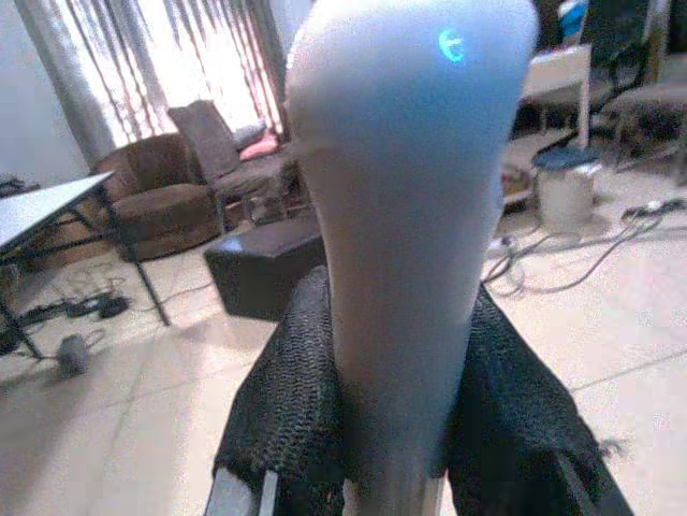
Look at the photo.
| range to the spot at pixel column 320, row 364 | 2.4 in |
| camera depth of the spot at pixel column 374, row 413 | 2.4 in |
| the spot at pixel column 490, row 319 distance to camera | 2.7 in |
